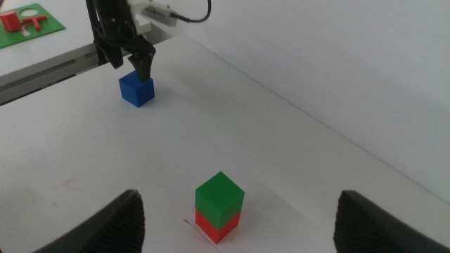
### Is the gripper more to the left than the green cube @ 219,193 is?
nope

### find the forward offset of the green cube @ 219,193 from the fingertips along the gripper's pointing direction
A rough figure will do.
270 millimeters along the approach axis.

